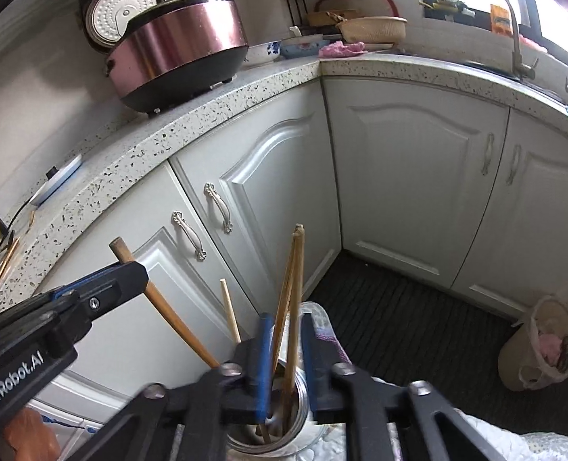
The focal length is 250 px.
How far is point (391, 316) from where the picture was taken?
78.3cm

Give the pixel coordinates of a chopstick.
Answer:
(292,294)

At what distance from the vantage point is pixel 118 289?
0.099 metres

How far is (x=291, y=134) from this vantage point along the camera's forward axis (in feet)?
1.735

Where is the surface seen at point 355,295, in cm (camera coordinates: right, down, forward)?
(26.5, 23.8, 87.3)

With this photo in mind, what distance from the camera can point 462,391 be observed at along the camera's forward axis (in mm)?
510

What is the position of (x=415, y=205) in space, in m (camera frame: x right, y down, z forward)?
(0.373, -0.080, 0.641)

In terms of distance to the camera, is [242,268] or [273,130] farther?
[242,268]

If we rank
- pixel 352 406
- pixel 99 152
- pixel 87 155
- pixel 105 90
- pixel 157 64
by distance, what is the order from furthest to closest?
pixel 105 90 → pixel 87 155 → pixel 99 152 → pixel 157 64 → pixel 352 406

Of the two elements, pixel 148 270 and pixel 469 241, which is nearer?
pixel 148 270

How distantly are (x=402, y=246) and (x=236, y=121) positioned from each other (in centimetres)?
65.5

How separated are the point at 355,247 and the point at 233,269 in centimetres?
57.2

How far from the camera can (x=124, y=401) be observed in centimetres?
32.1

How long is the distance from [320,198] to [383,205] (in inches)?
7.84

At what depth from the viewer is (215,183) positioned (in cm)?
40.4

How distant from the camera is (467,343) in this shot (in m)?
0.621

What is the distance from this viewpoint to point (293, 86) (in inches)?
17.72

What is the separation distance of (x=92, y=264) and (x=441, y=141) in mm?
701
